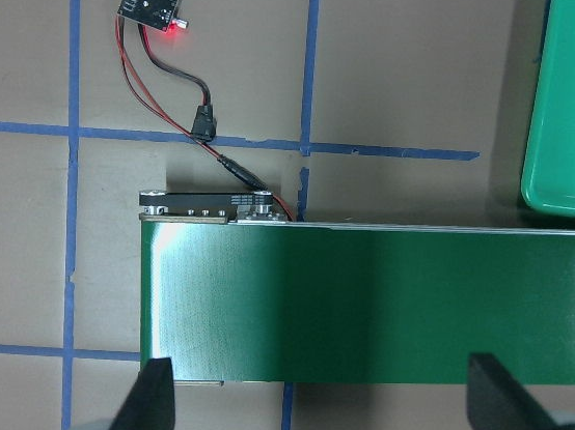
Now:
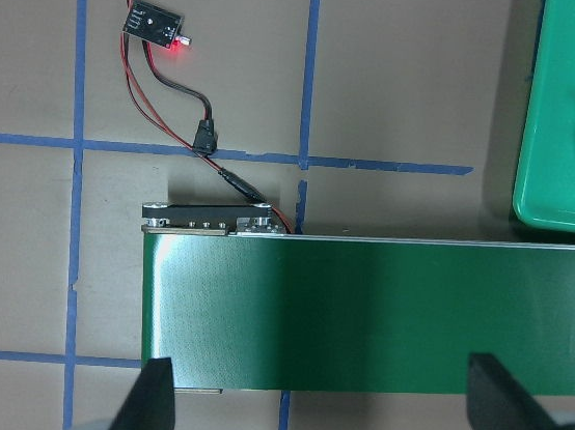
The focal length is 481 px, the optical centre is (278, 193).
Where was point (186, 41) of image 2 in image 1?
[183, 25]
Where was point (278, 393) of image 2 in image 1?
[281, 384]
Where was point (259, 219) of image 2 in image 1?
[260, 206]
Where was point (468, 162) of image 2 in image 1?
[475, 147]
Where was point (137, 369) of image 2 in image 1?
[136, 363]
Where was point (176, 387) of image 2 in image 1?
[177, 380]
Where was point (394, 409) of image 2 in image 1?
[400, 401]
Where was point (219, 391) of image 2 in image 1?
[220, 383]
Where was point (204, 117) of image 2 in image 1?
[203, 103]
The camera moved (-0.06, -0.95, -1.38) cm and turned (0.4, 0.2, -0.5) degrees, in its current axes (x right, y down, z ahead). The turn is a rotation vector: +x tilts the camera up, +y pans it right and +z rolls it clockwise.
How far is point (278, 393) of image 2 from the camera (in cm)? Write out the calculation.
In image 1: (281, 384)
Lens distortion: small
With the camera's turn undone = (281, 384) rotated by (-0.4, -0.2, 0.5) degrees = (278, 388)
Disparity in y = 388 - 393 = -5 px, too small to triangulate
Depth: about 54.1 cm
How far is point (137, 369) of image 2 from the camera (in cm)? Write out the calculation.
In image 1: (136, 363)
Lens distortion: small
With the camera's turn undone = (136, 363) rotated by (-0.4, -0.2, 0.5) degrees = (132, 366)
Disparity in x = 132 - 137 = -5 px, too small to triangulate
Depth: about 53.5 cm
